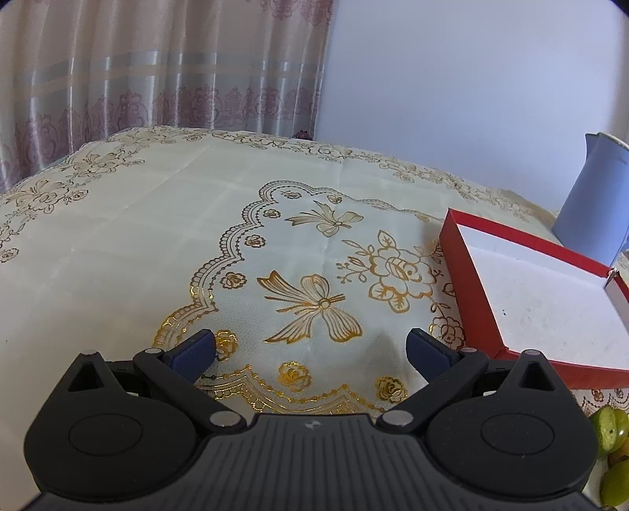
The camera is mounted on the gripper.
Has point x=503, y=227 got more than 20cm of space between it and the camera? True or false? true
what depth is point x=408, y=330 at It's about 18.5cm away.
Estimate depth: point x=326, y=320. It's 18.4cm away.
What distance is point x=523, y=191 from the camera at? I'd say 86.6cm.
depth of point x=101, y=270 I'd say 18.2cm.
